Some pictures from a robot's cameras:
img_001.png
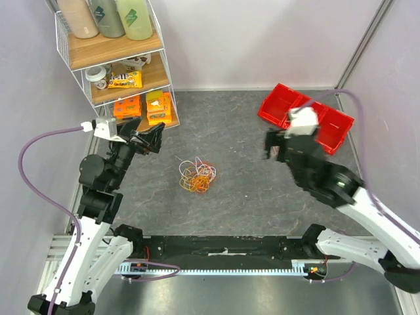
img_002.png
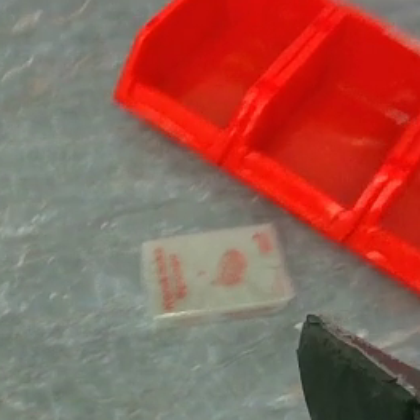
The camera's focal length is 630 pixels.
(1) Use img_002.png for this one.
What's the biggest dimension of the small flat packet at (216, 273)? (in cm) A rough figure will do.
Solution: 11 centimeters.
